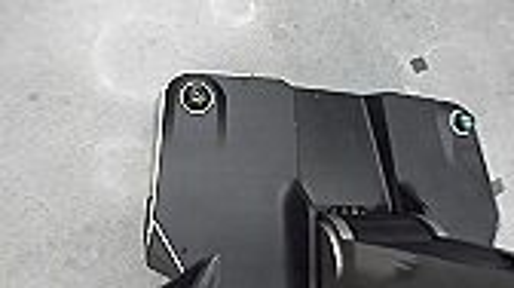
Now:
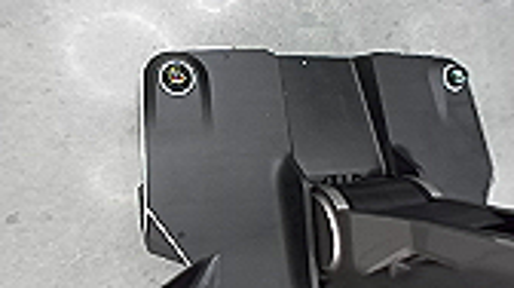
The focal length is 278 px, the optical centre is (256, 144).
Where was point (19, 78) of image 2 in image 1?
[48, 86]
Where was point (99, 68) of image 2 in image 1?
[122, 85]
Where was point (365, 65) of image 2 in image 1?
[375, 103]
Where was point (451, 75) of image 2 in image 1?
[457, 120]
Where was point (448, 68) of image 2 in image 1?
[454, 114]
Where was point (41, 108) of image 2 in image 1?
[62, 116]
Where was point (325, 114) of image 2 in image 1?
[334, 146]
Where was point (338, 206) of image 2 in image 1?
[343, 236]
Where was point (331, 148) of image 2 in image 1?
[338, 179]
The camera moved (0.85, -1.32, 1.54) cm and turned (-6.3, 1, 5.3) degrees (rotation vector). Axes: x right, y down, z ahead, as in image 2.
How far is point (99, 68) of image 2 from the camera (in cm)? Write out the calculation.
In image 1: (122, 85)
Lens distortion: small
Corrected for the turn = (122, 85) rotated by (6.3, -1, -5.3) degrees = (106, 65)
Parallax in x = 106 − 99 = 7 px, too small to triangulate
Depth by eye ≈ 69.7 cm
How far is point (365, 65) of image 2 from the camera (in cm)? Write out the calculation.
In image 1: (375, 103)
Lens distortion: small
Corrected for the turn = (375, 103) rotated by (6.3, -1, -5.3) degrees = (366, 61)
Parallax in y = 61 − 65 = -4 px, too small to triangulate
Depth by eye ≈ 55.5 cm
